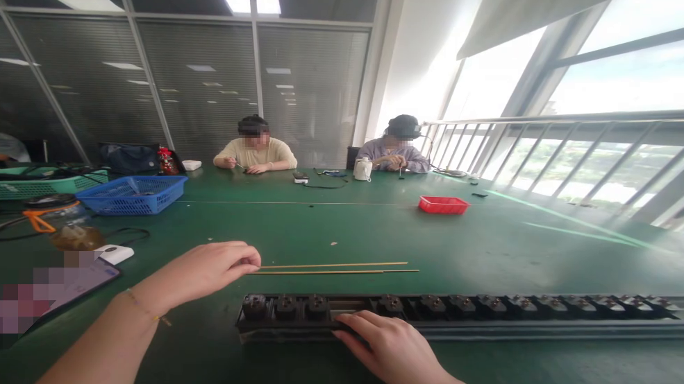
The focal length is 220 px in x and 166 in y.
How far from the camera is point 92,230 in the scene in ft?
1.305

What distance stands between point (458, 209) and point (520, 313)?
67.6 centimetres

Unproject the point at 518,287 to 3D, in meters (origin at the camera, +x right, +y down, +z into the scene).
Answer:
(0.745, 0.556, 1.020)

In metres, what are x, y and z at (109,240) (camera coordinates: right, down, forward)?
(-0.571, 0.154, 0.437)

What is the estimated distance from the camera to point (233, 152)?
1583 mm

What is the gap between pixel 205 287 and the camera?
18.5cm

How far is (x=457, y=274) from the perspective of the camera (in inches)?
38.11

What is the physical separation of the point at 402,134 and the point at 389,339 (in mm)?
1511

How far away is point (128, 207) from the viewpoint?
0.603 meters

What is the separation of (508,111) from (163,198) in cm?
236.3

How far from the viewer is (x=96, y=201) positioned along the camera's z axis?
1.964 ft

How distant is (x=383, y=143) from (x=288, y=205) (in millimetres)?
1143

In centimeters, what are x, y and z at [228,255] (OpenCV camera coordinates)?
(-12.5, 9.4, 21.5)

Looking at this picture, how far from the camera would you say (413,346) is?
224 millimetres

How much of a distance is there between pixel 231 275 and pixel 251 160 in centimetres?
159.9

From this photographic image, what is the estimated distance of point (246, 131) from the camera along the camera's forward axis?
140.9 cm

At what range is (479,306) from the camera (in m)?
0.956
